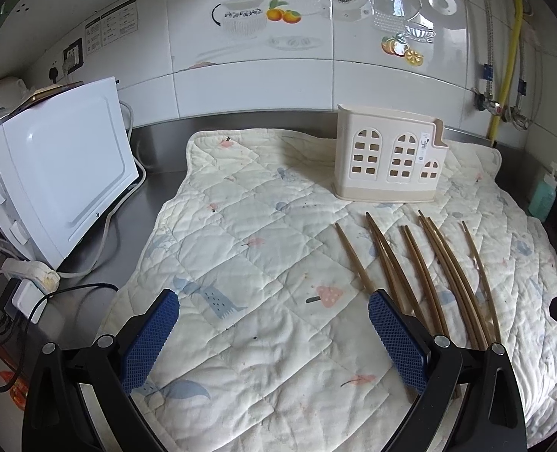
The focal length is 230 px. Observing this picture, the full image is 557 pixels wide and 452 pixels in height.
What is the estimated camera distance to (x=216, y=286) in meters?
0.24

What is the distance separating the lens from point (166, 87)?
402 millimetres

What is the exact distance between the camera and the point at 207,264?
0.857 ft

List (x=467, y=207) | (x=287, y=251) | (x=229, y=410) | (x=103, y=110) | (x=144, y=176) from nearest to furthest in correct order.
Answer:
(x=229, y=410)
(x=287, y=251)
(x=103, y=110)
(x=467, y=207)
(x=144, y=176)

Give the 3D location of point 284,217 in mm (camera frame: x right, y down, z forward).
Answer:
(8, -12, 330)

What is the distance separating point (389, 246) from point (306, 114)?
29.7 cm

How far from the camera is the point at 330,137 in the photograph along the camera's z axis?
43.7 centimetres

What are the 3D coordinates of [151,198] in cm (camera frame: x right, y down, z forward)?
(-25.3, -5.5, 41.8)

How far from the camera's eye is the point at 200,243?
0.29 m

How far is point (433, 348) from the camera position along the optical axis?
0.201 feet

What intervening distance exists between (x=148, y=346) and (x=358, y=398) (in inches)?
6.41

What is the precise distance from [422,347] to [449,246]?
281mm

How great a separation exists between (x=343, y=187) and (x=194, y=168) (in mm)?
306

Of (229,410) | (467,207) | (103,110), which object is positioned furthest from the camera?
(467,207)

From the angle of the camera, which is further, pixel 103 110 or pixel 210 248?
pixel 103 110

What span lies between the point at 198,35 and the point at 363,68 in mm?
337

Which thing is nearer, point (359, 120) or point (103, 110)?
point (359, 120)

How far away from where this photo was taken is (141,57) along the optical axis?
1.144 feet

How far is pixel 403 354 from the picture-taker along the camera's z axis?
0.07m

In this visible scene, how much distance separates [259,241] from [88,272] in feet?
0.86

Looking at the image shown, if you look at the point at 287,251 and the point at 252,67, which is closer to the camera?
the point at 287,251

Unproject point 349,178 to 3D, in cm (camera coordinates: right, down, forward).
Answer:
(10.8, -7.3, 34.4)

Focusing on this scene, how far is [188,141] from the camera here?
44.7 centimetres
